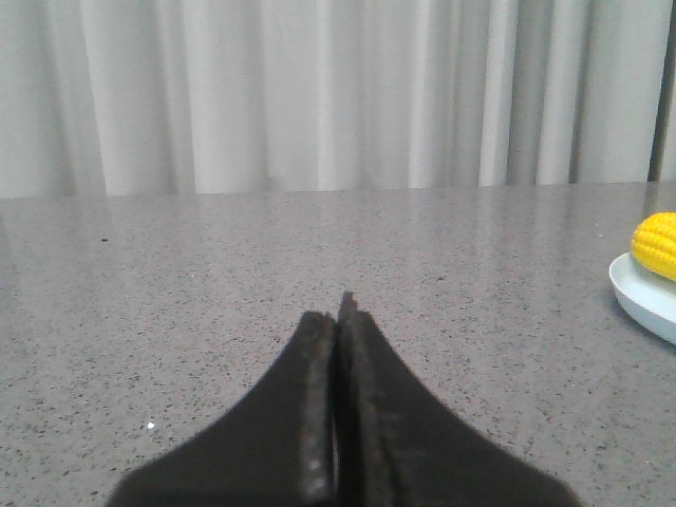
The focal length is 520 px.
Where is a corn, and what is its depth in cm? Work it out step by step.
Location: (653, 243)
Edges: (653, 214), (653, 270)
Span in pixels = 270 - 214 = 56 px
Real span ≈ 4.4 cm
Distance = focal length * real span / span in pixels = 520 * 4.4 / 56 = 40.9 cm
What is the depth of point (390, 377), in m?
0.088
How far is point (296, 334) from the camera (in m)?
0.108
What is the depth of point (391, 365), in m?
0.092
